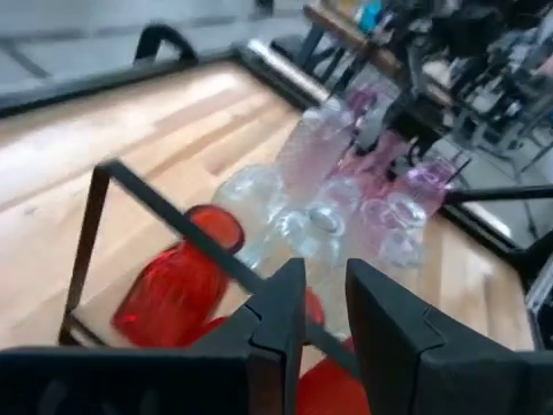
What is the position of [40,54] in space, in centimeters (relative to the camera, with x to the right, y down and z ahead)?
(-117.7, -76.4, 192.0)

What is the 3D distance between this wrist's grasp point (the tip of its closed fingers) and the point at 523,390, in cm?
7.4

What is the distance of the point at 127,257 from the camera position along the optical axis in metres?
0.35

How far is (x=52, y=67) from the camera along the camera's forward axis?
1.90 meters

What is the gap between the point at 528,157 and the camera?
3753 millimetres

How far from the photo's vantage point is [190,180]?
1.525 feet

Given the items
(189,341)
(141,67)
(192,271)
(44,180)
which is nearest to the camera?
(192,271)

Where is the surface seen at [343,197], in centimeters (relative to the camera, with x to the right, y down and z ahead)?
(6.8, -1.0, 37.1)

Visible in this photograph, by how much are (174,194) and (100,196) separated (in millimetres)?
253

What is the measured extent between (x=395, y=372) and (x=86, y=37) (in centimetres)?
264.1

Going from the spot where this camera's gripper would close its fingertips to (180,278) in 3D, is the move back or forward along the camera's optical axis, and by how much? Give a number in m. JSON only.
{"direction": "forward", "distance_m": 0.115}

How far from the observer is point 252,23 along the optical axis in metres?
3.78

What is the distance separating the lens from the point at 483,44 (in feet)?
1.54

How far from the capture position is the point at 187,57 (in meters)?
0.64

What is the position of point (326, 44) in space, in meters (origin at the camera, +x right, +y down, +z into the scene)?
(0.248, -0.801, 1.822)

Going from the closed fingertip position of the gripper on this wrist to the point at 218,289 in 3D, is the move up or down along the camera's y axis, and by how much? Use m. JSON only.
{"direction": "down", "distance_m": 0.031}

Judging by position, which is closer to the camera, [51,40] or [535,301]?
[535,301]

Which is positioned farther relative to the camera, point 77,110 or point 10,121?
point 77,110

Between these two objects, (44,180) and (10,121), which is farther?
(10,121)

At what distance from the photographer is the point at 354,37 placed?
1.54 m

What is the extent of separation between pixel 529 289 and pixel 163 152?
0.68 metres

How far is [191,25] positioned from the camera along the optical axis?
3032 millimetres

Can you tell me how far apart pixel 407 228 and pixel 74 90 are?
0.42 metres

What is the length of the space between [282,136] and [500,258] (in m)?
0.49

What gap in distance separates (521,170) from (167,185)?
13.353ft

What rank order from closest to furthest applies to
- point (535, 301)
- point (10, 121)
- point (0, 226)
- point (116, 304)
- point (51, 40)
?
point (116, 304) < point (0, 226) < point (10, 121) < point (535, 301) < point (51, 40)

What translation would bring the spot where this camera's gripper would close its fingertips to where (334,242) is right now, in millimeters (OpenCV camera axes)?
(29, 7, 177)
